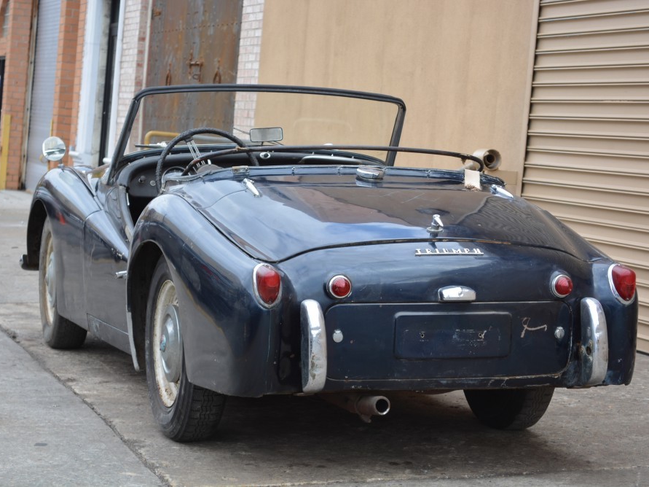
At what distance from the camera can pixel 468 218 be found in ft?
13.6

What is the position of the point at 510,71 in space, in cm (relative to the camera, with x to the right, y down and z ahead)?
(148, -136, 849)

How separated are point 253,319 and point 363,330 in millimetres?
382

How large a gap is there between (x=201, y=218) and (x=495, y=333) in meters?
1.20

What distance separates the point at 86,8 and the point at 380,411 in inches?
589

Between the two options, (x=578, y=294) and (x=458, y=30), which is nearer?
(x=578, y=294)

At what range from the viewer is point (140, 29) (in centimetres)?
1557

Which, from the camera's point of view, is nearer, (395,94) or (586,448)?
(586,448)

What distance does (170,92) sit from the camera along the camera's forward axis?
5.49m

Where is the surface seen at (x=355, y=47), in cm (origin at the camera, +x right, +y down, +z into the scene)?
(30, -193, 1061)

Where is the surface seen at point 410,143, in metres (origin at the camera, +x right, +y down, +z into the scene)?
(0.78, -0.91, 9.74)

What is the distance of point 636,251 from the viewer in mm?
7263

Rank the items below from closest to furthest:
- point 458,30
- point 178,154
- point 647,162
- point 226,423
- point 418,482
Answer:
point 418,482 < point 226,423 < point 178,154 < point 647,162 < point 458,30

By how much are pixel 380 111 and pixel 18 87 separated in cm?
1692

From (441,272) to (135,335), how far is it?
1.55 meters

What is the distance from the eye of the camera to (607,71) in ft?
25.0

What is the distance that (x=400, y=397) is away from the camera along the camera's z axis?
536cm

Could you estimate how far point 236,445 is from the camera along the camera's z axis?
4.27m

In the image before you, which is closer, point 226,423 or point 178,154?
point 226,423

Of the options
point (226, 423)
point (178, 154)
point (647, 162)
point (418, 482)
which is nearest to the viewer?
point (418, 482)

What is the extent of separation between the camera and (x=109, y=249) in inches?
199

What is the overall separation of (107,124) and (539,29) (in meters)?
10.2

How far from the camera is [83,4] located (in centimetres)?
1782
